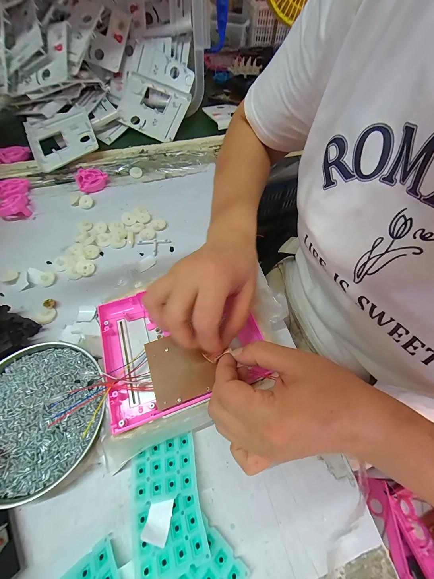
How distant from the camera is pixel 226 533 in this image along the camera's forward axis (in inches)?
7.92

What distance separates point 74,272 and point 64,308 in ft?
0.185

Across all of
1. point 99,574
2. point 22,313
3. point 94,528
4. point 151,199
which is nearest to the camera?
point 99,574

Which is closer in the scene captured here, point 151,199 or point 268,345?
point 268,345

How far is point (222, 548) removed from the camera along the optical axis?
192 mm

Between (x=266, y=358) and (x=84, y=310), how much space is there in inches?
9.43

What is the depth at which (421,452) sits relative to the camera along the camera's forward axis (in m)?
0.150

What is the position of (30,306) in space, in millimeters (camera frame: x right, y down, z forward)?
(-249, 23, 304)

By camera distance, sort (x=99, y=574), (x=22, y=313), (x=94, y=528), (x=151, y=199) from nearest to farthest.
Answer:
(x=99, y=574)
(x=94, y=528)
(x=22, y=313)
(x=151, y=199)

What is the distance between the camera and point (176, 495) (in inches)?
7.90

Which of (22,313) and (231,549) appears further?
(22,313)

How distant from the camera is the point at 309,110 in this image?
239 mm

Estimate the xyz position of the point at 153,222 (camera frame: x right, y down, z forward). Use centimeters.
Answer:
(-10.5, -11.1, 37.9)

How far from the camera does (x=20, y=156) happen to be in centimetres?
44.9

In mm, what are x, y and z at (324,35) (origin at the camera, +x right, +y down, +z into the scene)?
(93, -220, 198)

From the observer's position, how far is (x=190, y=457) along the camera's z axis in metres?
0.221

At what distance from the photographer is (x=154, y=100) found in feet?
1.746

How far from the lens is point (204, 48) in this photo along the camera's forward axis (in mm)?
466

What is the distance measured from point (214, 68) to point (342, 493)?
3.287ft

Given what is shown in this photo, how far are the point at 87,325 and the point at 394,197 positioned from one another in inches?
13.52

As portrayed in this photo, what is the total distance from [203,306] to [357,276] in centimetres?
13.3

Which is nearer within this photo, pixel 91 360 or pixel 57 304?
pixel 91 360

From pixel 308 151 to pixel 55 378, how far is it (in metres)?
0.356
